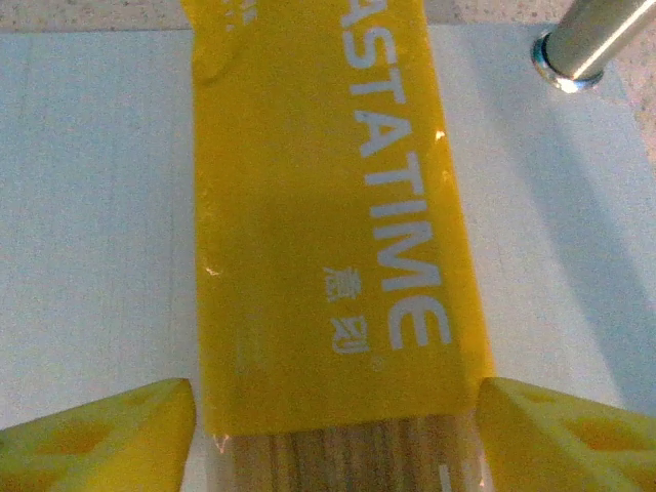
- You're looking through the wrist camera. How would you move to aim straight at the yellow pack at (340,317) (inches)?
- 0.1 inches right and 0.5 inches up
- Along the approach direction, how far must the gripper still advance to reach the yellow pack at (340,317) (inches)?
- around 0.5 inches
